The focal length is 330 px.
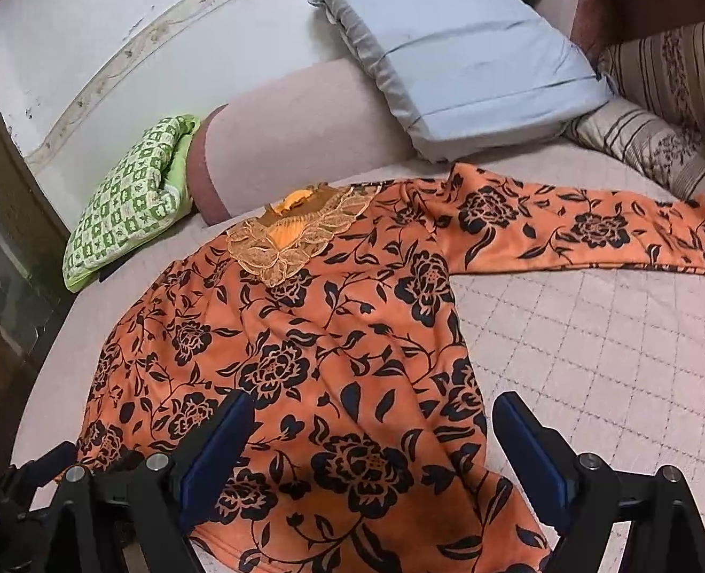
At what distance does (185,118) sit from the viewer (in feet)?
2.438

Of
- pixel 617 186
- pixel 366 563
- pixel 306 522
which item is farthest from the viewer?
pixel 617 186

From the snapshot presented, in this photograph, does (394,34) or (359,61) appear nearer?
(394,34)

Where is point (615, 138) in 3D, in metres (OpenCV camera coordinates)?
(0.365, -0.215, 0.317)

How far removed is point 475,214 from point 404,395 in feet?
0.641

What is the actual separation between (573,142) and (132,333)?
71.3cm

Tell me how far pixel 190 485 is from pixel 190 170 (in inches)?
27.99

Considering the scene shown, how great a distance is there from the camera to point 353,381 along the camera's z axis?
0.228m

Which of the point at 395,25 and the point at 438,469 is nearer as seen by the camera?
the point at 438,469

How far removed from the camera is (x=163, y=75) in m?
0.666

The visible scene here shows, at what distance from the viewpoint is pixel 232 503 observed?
0.642ft

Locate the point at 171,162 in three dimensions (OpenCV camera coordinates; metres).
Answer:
(-0.441, -0.302, 0.671)

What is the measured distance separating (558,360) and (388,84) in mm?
416

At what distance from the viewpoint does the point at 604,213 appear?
0.883 ft

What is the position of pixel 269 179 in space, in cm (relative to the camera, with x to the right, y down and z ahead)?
(-16.0, -20.6, 59.5)

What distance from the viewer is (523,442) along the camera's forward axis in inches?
3.25

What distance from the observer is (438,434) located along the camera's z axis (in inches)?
7.17

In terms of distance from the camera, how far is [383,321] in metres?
0.280

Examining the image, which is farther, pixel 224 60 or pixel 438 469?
pixel 224 60

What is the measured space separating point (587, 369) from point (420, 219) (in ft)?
0.780

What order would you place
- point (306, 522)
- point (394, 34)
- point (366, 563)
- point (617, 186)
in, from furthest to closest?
point (394, 34) → point (617, 186) → point (306, 522) → point (366, 563)

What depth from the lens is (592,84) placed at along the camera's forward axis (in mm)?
335

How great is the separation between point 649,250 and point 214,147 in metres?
0.718
